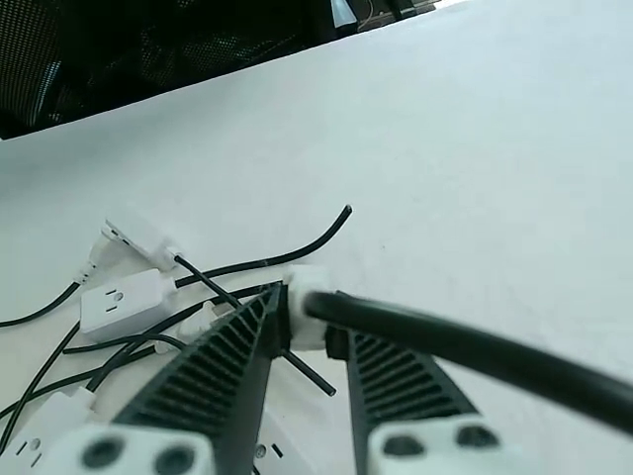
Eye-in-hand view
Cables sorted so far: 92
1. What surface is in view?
It is a plain, pale, whitish surface, like a tabletop.
2. Can you tell how far the spot at pixel column 234, row 237 is from the camera? Give it in meters.
0.297 meters
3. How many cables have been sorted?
92 cables have been sorted so far.
4. Which object, the spot at pixel column 606, row 208 or the spot at pixel column 30, row 223, has more distance to the camera?
the spot at pixel column 30, row 223
5. Taking the socket located at column 123, row 296 as the reference, how far behind it is the spot at pixel column 201, row 165 in depth? Give it in meters.
0.085 meters
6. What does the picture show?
A robot gripper holds a small white piece with a black cable, above a pale surface where white electrical connectors and black cables lie in a jumble.
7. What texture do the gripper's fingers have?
The dark fingers have ridges running across them.
